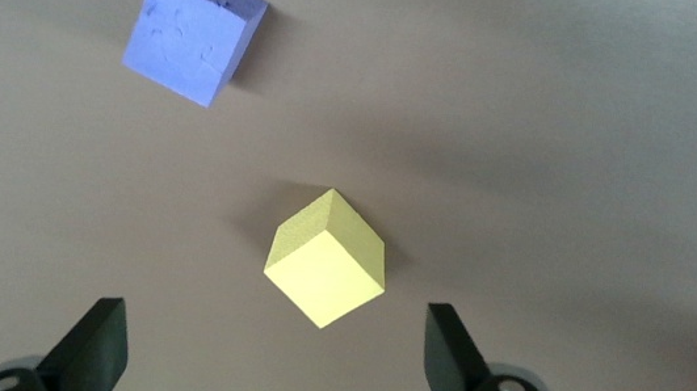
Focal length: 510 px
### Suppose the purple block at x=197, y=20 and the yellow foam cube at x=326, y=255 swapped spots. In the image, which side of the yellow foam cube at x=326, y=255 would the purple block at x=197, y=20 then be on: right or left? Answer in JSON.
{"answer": "right"}

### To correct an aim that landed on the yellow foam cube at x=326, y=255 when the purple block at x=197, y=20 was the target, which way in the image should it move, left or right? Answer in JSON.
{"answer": "left"}

